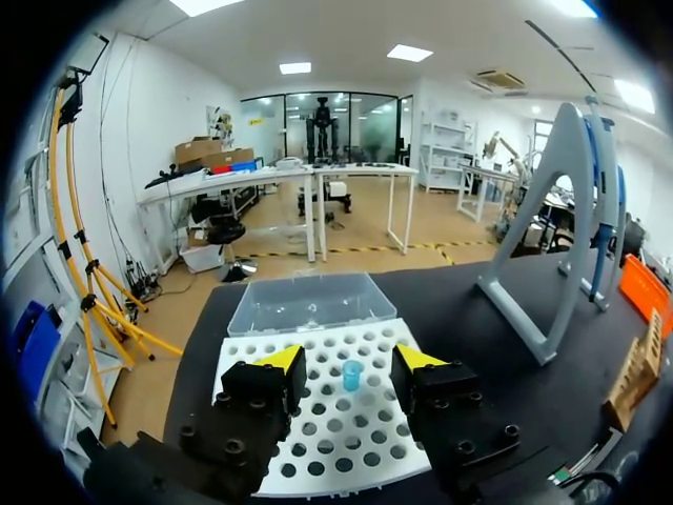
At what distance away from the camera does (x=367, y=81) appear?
4051 millimetres

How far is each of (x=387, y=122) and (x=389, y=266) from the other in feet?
15.783

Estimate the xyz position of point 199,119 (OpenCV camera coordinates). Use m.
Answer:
(-2.307, -2.237, 2.343)

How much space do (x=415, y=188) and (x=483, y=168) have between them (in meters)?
1.721

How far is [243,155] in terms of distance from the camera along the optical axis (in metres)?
2.507

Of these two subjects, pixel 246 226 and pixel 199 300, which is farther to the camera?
pixel 246 226

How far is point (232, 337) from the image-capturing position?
0.457 ft

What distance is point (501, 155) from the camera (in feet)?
12.370

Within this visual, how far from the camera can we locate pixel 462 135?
3.818 meters

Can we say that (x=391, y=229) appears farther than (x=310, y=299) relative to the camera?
Yes

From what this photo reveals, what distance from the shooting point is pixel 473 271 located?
1.065 feet

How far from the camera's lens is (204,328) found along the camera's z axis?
8.48 inches

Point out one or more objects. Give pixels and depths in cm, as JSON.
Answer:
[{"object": "white tip box", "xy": [315, 443], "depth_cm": 7.9}]

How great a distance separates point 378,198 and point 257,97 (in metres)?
4.044

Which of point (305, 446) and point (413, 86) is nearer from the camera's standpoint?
point (305, 446)

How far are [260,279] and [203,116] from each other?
312.2 centimetres

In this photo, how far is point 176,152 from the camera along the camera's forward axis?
1.846 meters

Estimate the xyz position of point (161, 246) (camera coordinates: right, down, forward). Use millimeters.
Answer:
(-2012, -181, 1785)
